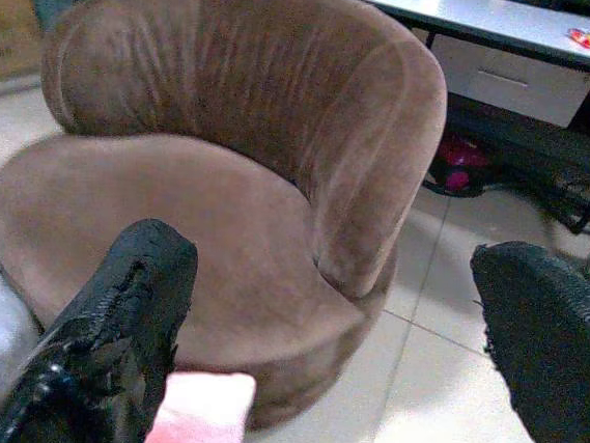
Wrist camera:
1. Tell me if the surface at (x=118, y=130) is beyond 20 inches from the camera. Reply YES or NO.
YES.
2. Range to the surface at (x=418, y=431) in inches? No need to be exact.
36
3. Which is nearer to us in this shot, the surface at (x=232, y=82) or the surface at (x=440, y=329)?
surface at (x=232, y=82)
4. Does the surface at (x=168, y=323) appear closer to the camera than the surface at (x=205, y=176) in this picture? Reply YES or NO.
YES.
